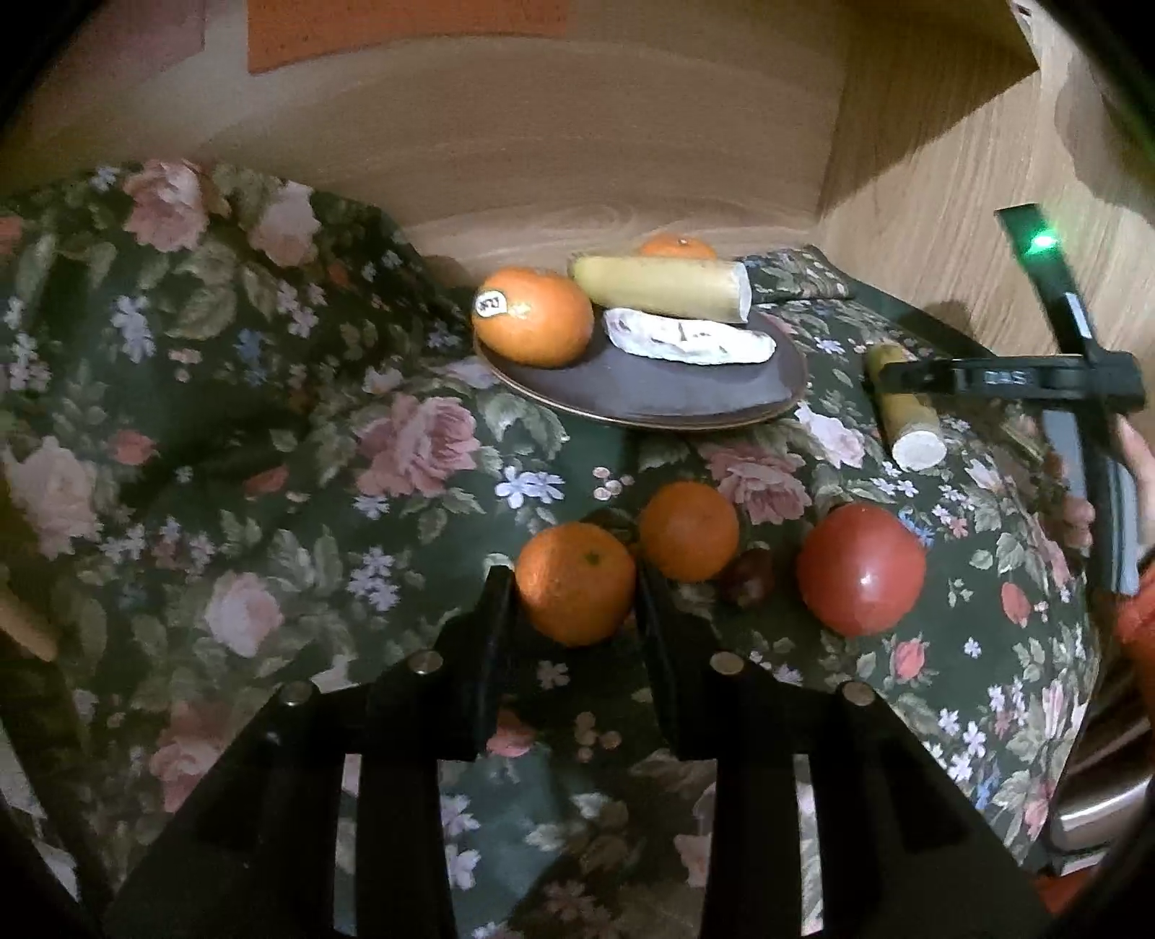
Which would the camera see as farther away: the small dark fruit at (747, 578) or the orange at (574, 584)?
The small dark fruit
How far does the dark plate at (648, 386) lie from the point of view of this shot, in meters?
0.231 m
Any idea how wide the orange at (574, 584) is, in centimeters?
3.2 cm
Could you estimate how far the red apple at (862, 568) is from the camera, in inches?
4.6 in
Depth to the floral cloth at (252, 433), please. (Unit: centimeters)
17.3 cm
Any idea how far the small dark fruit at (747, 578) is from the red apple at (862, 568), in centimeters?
4.4 cm
